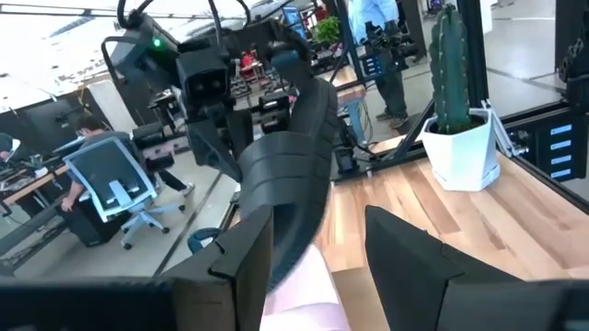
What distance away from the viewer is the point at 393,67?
1715 millimetres

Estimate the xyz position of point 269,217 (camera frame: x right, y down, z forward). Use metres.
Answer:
(-0.008, 0.015, 0.092)

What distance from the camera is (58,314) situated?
0.034 m

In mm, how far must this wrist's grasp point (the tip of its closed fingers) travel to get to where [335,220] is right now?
616

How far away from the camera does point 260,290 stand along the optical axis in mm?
82

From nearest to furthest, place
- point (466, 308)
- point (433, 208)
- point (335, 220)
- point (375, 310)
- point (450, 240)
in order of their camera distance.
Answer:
point (466, 308)
point (375, 310)
point (450, 240)
point (433, 208)
point (335, 220)

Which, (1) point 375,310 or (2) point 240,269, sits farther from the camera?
(1) point 375,310

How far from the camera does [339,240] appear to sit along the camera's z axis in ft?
2.112

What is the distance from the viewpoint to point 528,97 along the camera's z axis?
105.09 inches

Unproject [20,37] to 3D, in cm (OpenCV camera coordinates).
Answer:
(-340.7, -162.3, 365.2)

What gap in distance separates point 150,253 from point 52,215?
1249 millimetres

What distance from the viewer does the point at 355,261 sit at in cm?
57.2

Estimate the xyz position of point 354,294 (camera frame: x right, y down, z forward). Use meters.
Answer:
(0.065, 0.140, 0.329)

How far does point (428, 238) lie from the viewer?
0.255 ft

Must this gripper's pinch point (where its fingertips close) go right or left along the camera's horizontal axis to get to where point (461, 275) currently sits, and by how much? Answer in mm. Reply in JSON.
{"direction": "right", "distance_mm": 23}

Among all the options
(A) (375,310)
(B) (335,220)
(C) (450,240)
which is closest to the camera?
(A) (375,310)

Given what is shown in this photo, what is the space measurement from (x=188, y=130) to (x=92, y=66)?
5.108 meters

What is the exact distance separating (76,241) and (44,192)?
0.752m

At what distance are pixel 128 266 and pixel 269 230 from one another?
3.100 meters

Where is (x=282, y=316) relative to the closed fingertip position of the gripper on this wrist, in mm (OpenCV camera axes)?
(-22, 109, 145)

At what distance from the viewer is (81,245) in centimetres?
341.0

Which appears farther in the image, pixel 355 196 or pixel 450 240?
pixel 355 196

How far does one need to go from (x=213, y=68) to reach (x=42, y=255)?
4446mm

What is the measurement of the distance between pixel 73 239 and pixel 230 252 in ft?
14.990

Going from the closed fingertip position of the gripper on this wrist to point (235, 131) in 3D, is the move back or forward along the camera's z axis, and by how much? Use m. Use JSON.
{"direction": "forward", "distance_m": 0.217}

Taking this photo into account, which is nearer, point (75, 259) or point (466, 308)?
point (466, 308)

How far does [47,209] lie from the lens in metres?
3.071
